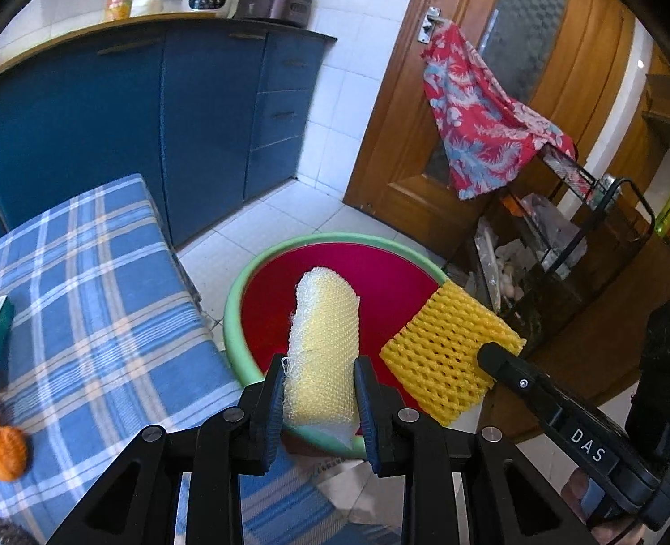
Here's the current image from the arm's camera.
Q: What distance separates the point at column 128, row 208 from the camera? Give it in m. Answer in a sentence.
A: The point at column 128, row 208 has a depth from the camera of 0.240 metres.
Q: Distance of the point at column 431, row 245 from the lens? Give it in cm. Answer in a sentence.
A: The point at column 431, row 245 lies at roughly 126.1 centimetres from the camera.
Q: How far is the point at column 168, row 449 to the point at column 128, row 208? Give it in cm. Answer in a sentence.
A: Going straight from the point at column 168, row 449 to the point at column 128, row 208 covers 28.7 centimetres.
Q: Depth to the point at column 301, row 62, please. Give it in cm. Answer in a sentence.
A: In camera coordinates, the point at column 301, row 62 has a depth of 86.0 centimetres.
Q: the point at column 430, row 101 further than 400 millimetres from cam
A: yes
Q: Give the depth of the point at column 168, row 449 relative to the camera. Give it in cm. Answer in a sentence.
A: The point at column 168, row 449 sits 5.6 centimetres from the camera.
